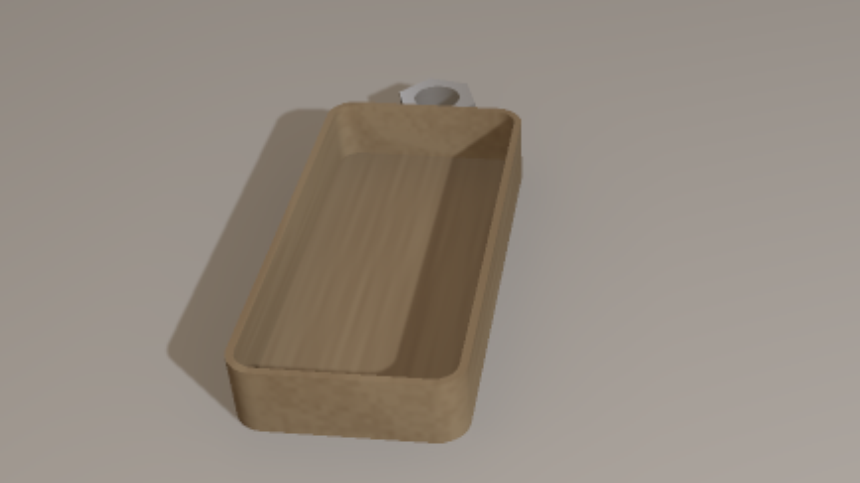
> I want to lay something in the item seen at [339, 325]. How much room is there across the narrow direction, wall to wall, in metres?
0.047 meters
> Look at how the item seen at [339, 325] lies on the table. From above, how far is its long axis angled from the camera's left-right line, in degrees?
80 degrees
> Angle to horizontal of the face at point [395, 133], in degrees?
90 degrees
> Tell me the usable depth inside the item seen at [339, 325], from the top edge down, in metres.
0.015 meters
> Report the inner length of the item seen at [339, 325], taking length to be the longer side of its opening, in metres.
0.105 meters
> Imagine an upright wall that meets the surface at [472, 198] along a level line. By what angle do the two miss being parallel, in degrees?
90 degrees
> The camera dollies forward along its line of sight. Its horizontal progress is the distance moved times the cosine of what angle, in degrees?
36 degrees
